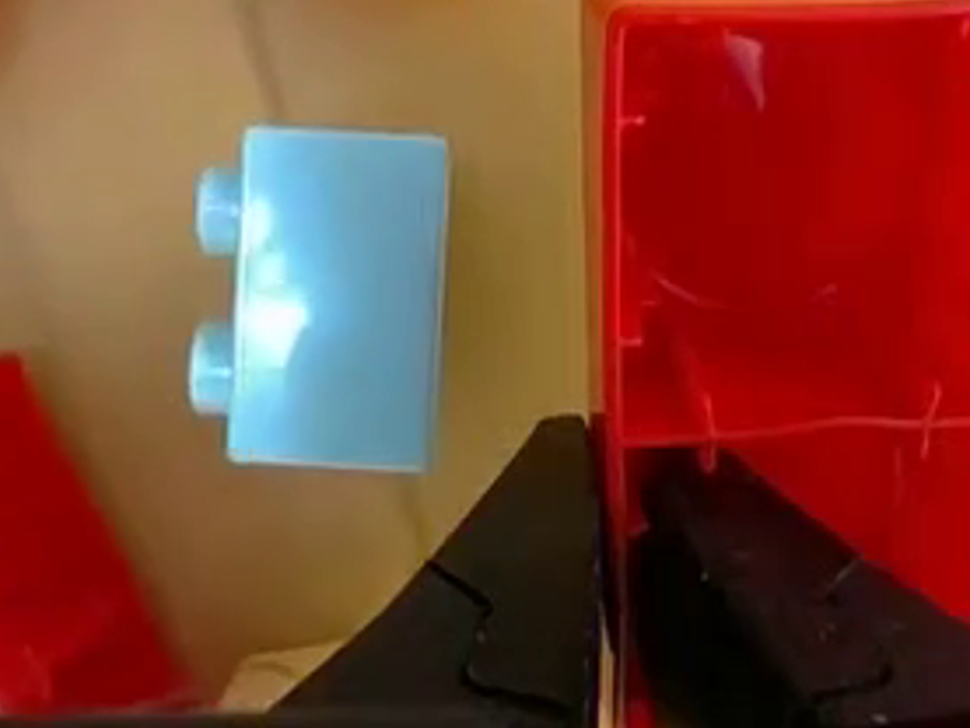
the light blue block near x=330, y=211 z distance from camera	108 mm
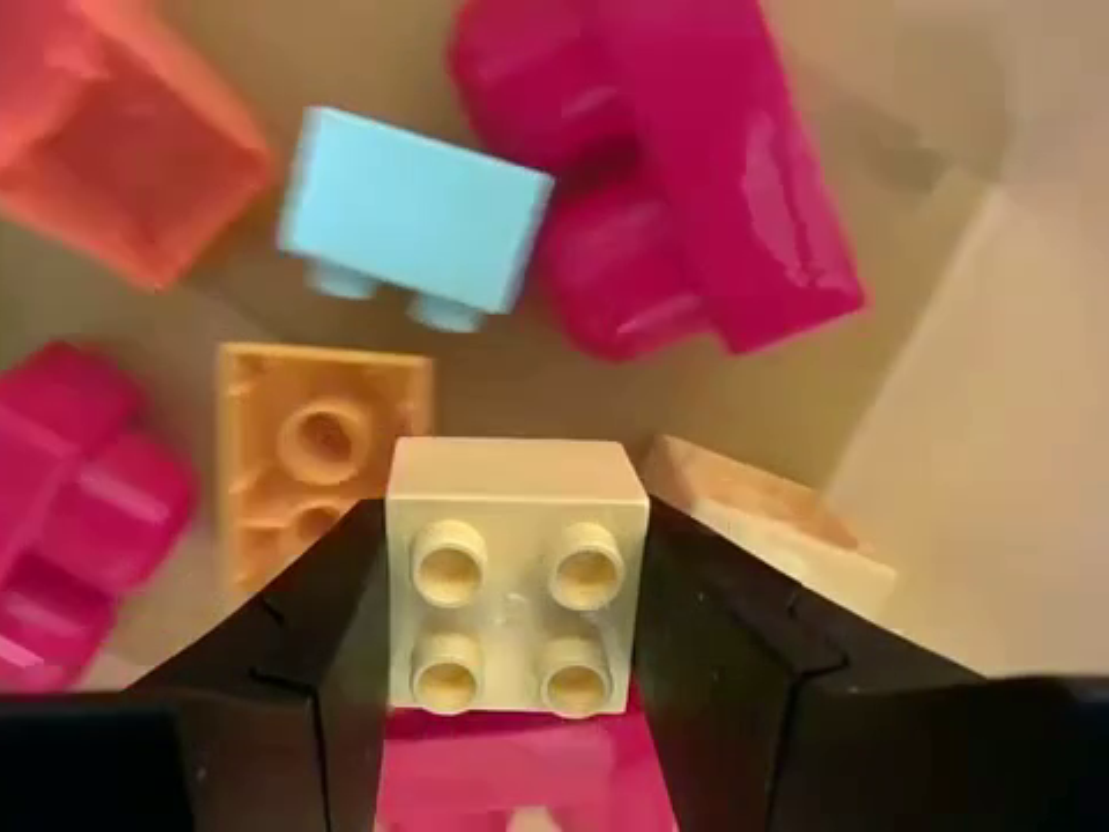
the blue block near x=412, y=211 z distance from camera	99 mm
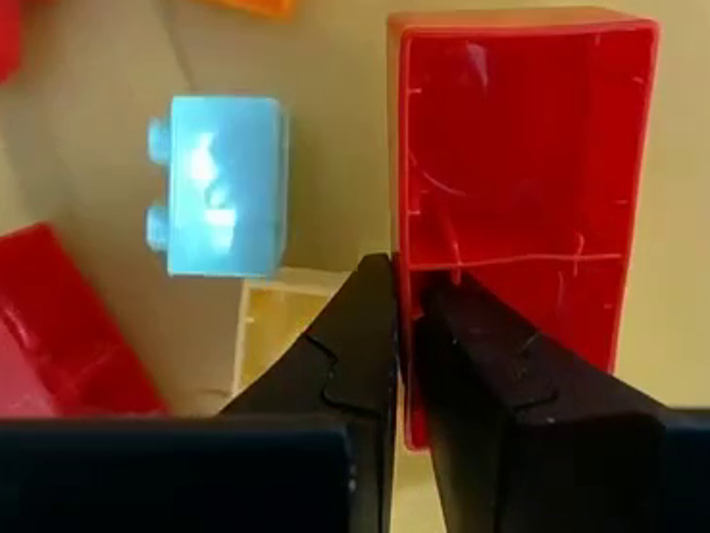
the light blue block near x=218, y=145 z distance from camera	111 mm
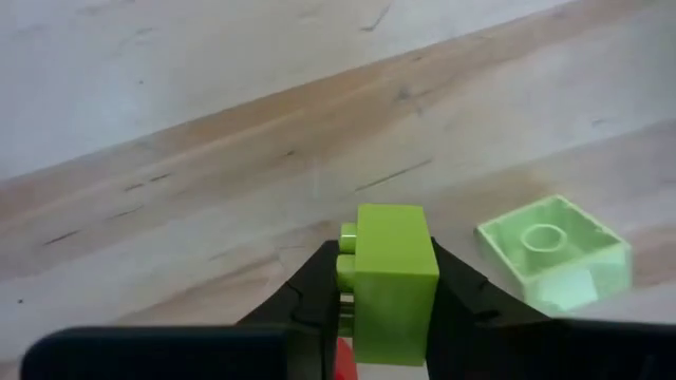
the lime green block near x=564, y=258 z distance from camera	101 mm
